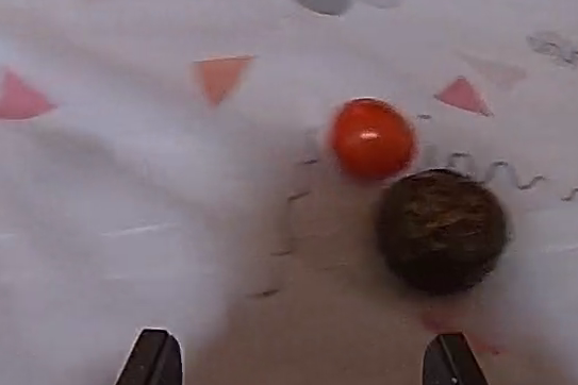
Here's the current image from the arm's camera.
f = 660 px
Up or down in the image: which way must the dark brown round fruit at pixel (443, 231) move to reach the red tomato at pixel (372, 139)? up
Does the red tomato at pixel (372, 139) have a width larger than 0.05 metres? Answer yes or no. No
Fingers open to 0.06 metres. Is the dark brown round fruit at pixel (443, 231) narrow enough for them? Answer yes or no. Yes
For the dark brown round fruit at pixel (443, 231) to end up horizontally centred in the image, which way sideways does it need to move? left
